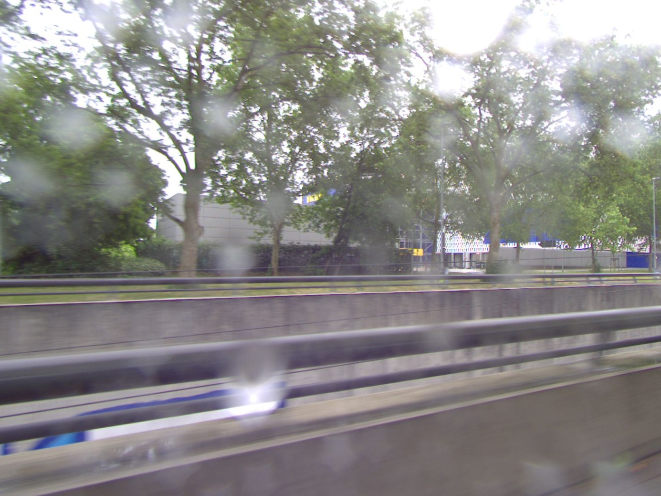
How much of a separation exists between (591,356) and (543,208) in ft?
129

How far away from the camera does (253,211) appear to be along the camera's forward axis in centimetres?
4373

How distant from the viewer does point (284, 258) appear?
152 ft

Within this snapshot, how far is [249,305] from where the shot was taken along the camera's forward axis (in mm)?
9979

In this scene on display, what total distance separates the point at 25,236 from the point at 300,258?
28.8 m

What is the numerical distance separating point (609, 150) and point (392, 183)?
16.8 meters

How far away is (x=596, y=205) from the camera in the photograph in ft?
201

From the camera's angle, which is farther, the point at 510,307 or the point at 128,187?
the point at 128,187

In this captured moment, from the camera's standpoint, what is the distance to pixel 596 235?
182 feet

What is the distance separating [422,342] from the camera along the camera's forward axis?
40.4 ft

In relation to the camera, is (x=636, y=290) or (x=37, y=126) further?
(x=37, y=126)

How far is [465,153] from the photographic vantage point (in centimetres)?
3520

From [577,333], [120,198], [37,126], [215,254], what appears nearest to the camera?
[577,333]

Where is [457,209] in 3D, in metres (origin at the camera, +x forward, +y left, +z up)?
(53.10, -14.50, 4.20)

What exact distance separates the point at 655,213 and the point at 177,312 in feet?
221

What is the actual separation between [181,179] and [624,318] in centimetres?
1898

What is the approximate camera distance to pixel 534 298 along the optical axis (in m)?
14.6

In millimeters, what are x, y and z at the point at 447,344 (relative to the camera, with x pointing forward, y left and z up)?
(12769, -3203, -2546)

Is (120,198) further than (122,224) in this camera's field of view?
No

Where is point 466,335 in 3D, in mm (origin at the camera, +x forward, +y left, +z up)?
(13097, -3818, -2359)

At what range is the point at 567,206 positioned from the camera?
5158 centimetres

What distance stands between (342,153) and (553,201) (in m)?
26.1

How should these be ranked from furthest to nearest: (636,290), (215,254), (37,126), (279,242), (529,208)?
(529,208) > (279,242) > (215,254) > (37,126) > (636,290)
